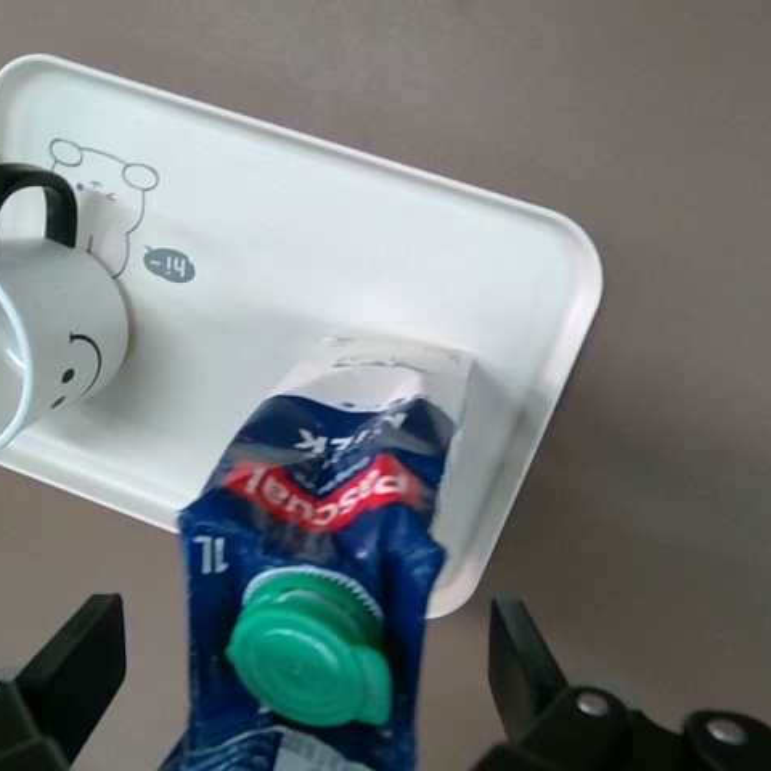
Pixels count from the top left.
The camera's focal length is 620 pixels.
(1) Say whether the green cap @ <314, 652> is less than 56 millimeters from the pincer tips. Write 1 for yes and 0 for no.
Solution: 1
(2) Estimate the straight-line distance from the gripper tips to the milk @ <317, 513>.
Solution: 29 millimeters
